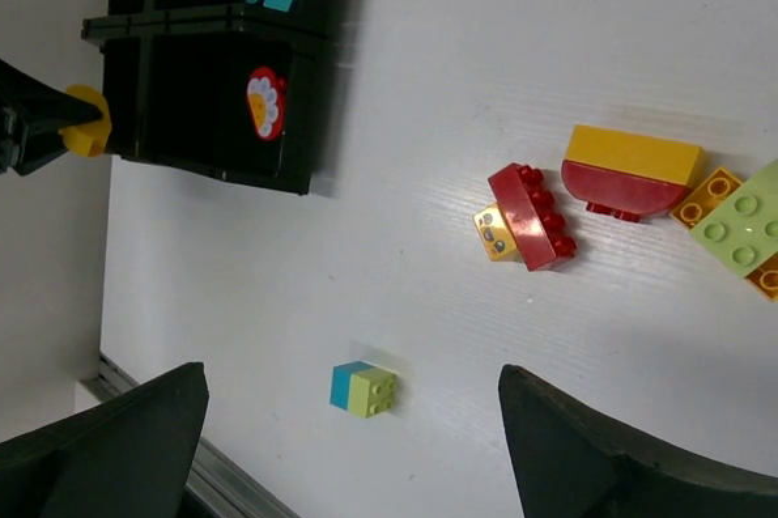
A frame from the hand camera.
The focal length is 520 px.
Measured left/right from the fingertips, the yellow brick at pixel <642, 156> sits 144 mm to the right.
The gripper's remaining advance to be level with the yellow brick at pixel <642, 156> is 147 mm.
